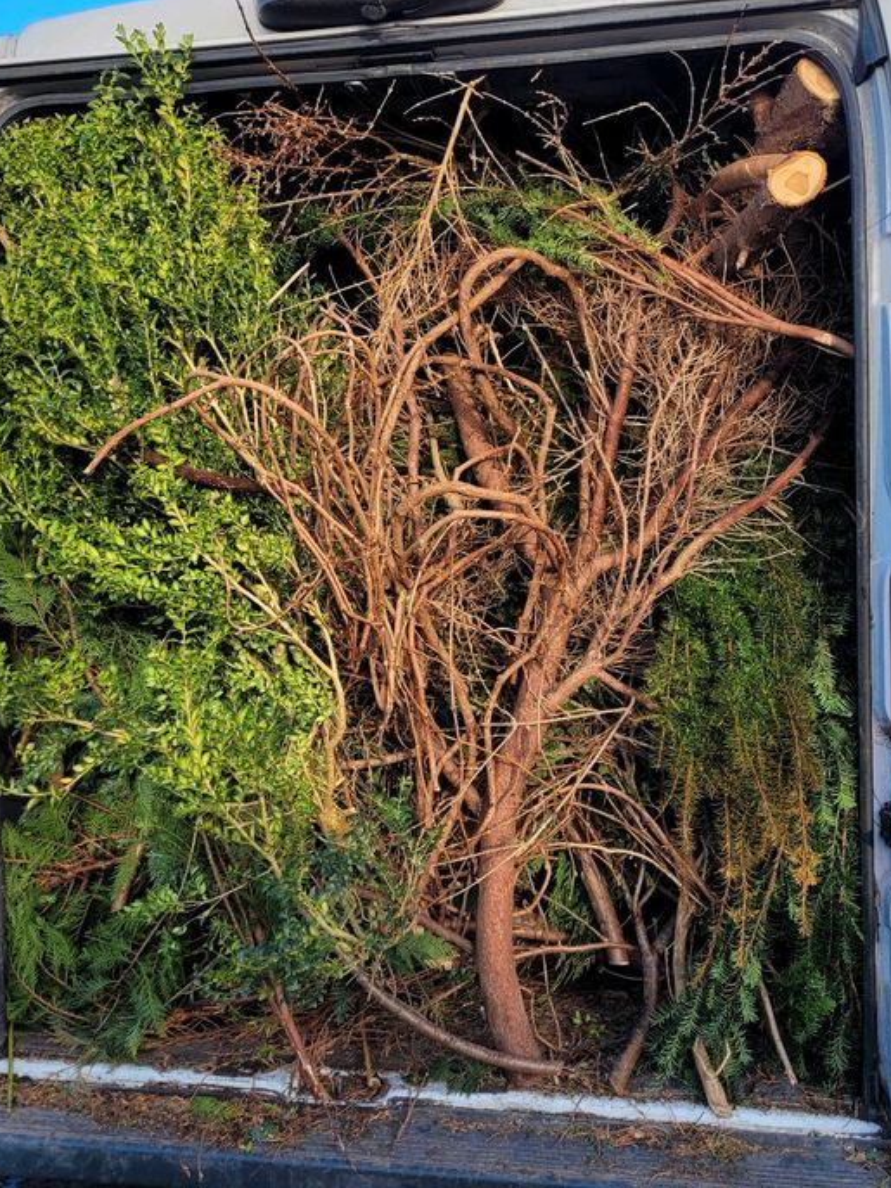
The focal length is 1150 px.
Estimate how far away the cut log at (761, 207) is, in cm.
277.9
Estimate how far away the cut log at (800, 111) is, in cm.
260.5
